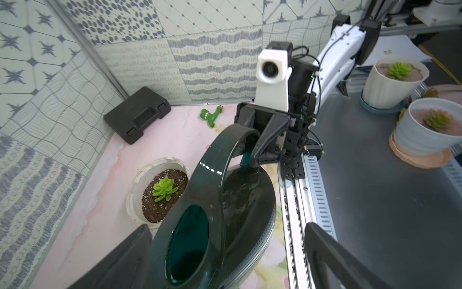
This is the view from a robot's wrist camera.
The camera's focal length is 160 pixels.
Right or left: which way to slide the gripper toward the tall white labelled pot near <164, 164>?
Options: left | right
left

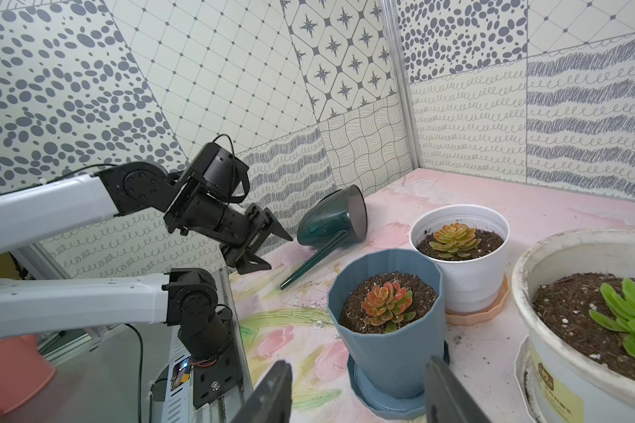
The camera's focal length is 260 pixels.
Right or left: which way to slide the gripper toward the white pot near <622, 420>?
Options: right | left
right

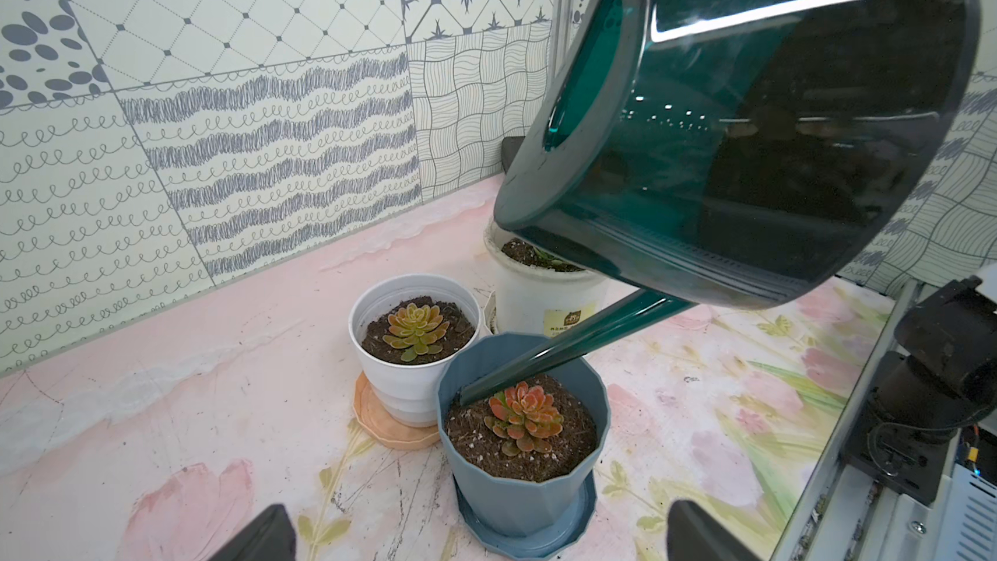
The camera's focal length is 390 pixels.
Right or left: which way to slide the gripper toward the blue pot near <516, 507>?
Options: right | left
right

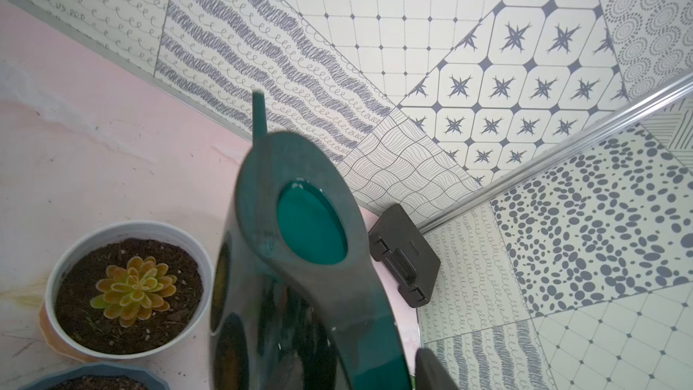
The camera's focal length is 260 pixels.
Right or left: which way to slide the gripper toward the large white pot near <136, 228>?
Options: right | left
left

